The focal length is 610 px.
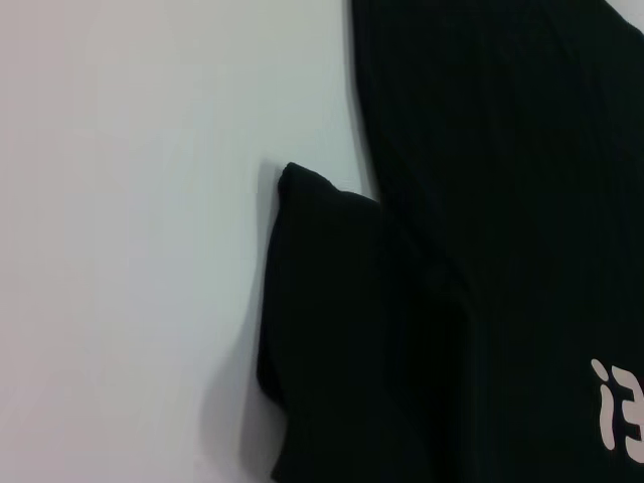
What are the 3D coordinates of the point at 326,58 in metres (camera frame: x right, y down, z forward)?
(0.006, -0.094, 0.308)

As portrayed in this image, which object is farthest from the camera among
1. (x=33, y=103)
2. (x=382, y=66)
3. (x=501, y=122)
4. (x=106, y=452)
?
(x=501, y=122)

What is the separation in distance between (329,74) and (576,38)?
0.34 metres

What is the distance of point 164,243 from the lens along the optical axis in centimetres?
20.6

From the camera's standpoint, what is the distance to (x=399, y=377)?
248 millimetres

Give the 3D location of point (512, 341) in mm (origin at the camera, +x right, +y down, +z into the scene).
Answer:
(97, 48, 305)

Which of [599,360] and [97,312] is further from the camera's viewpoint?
[599,360]

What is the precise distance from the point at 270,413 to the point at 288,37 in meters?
0.18

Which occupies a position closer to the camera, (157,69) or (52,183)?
(52,183)

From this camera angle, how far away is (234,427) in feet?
0.64

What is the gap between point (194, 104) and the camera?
0.789 ft

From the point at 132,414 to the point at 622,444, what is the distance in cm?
27.4

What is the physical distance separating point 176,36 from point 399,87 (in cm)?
13.4

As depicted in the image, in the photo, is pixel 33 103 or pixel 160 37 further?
pixel 160 37

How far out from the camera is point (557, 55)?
0.50 metres

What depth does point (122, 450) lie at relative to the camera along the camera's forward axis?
171 mm

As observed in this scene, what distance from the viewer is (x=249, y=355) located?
0.687 ft

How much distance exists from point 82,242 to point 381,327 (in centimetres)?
12.3

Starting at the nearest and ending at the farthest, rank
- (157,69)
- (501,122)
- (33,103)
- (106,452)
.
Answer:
1. (106,452)
2. (33,103)
3. (157,69)
4. (501,122)

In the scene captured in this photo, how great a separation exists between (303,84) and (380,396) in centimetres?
14.7

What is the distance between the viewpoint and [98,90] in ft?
0.70

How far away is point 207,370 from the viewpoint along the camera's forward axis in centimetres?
19.7

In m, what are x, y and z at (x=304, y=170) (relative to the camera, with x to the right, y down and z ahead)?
(-0.005, -0.031, 0.255)
